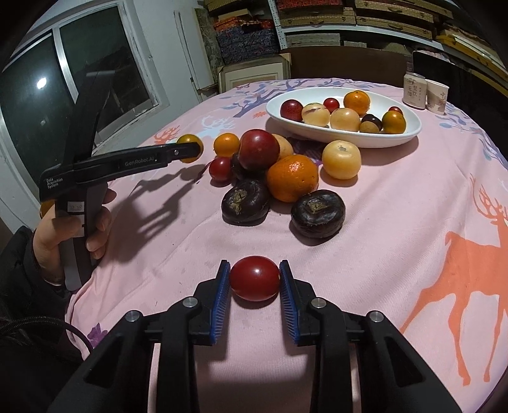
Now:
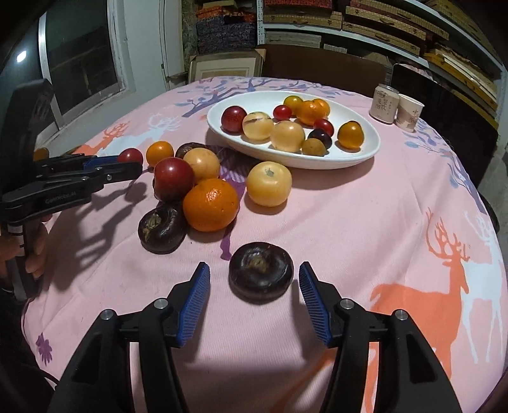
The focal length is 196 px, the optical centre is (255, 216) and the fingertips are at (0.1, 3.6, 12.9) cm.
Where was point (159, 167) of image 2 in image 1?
[248, 136]
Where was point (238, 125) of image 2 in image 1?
[298, 116]
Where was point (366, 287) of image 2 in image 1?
[440, 234]
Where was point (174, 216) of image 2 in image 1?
[259, 187]
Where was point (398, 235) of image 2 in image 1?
[452, 196]
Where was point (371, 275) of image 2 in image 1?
[441, 225]
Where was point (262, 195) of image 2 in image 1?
[338, 168]
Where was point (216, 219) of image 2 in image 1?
[298, 189]
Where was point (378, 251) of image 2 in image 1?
[440, 209]
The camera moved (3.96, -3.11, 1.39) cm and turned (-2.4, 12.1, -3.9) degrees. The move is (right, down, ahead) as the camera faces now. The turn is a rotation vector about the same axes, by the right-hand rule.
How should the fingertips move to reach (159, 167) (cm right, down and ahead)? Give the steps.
In image 1: (248, 136)
Lens distortion: too large to triangulate
Depth by eye ≈ 14.4 cm
Right of the camera ≈ -7.9 cm
Down from the camera ≈ -4.0 cm
From the fingertips = (right, down, depth) - fingertips = (-7.9, -4.0, 14.4) - (0.1, 3.6, 12.9) = (-8.0, -7.6, 1.5) cm
If I closed now, would that point be between the fingertips? no
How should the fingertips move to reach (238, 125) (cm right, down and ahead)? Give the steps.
In image 1: (298, 116)
Lens distortion: too large to triangulate
Depth by eye ≈ 23.9 cm
Right of the camera ≈ -2.2 cm
Down from the camera ≈ -12.1 cm
From the fingertips = (right, down, depth) - fingertips = (-2.2, -12.1, 23.9) - (0.1, 3.6, 12.9) = (-2.3, -15.7, 11.0) cm
If I closed now, would that point be between the fingertips? no
